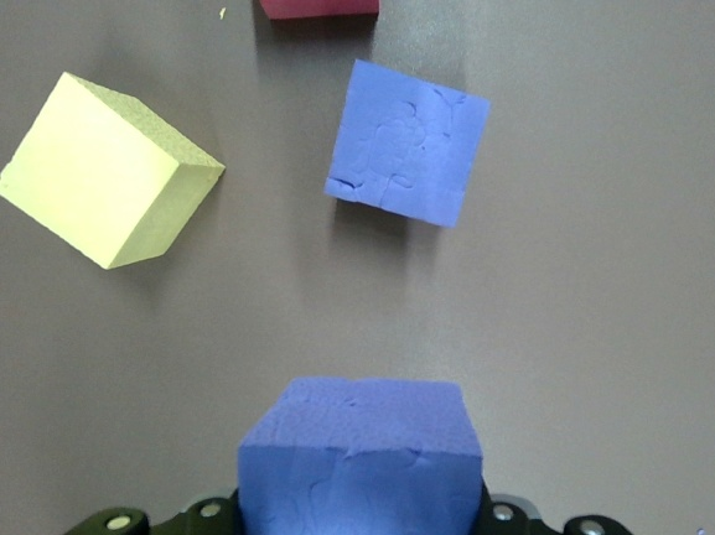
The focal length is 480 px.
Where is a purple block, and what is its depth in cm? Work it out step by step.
Position in the image: (362, 469)
Edge pixels: (239, 486), (480, 486)
Size in pixels = 480 - 239 = 241 px
Physical size ≈ 5.7 cm
Distance from the camera = focal length × physical size / size in pixels = 480 × 5.7 / 241 = 11.4 cm
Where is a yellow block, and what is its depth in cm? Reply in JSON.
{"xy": [108, 176], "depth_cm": 21.3}
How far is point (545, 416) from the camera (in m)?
0.31
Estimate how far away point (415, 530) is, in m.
0.11
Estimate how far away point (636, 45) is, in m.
0.26
